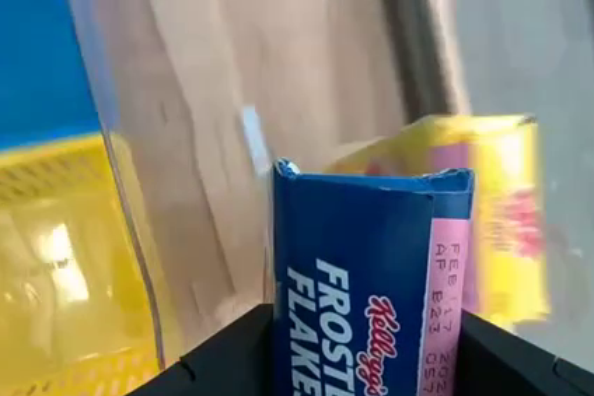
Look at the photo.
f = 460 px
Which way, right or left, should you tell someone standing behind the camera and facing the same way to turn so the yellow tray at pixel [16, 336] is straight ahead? left
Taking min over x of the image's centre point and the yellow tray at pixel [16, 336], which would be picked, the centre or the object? the object
